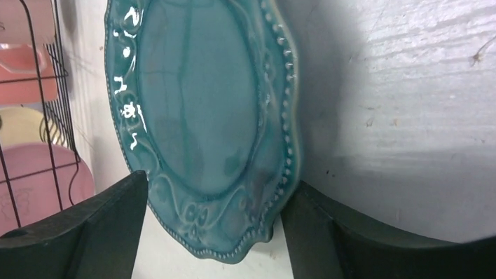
Question: Is the target, the pink plate at 26,155, left or right of where the fingers are?
Answer: Relative to the end effector, the pink plate at 26,155 falls on the left.

Question: Sideways adjustment for the teal plate at 202,66?
Answer: Measured sideways from the fingers, the position of the teal plate at 202,66 is 0.7 centimetres left.

Question: Along the approach direction, how far must the gripper still advance to reach the teal plate at 202,66?
Answer: The axial distance from the jaws to the teal plate at 202,66 is 6.3 centimetres.

